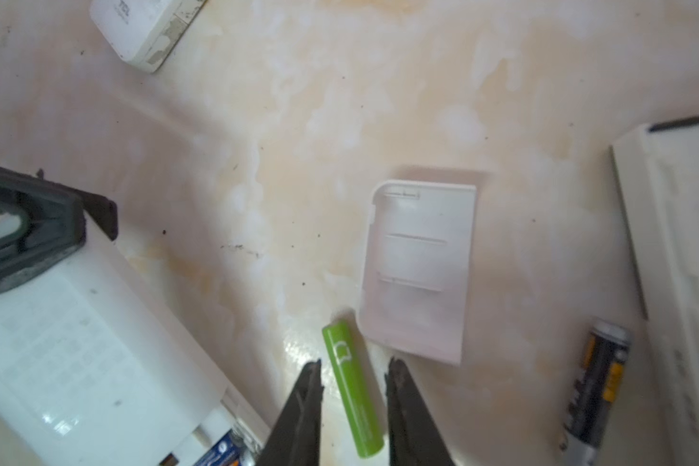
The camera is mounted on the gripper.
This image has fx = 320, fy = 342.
Question: how far ahead along the gripper direction is the white remote at (x=69, y=357)
Tell me briefly.
Answer: Approx. 1.2cm.

Question: In the gripper's own coordinates, how far up or down is the loose white cover at (x=421, y=268) from its approach axis? Tell me briefly.
Answer: Roughly 1.1cm up.

Question: Looking at the image, how far left or right of the fingertips is the loose white cover at (x=421, y=268)? Tell me briefly.
Answer: I'd say 2.8cm right.

Question: In a straight line, how far is the black battery at (x=596, y=386) from the fingertips? Tell me briefly.
Answer: The black battery at (x=596, y=386) is 7.2cm away.

Question: Before grasping the green battery at (x=351, y=386), what lateral and vertical alignment move is needed? Answer in a sentence.
Answer: Move 0.2cm right and 2.2cm down to align with the green battery at (x=351, y=386).

Question: Gripper needs to go left or right to reach the blue battery at (x=217, y=460)? Tell me briefly.
Answer: From what I can see, left.

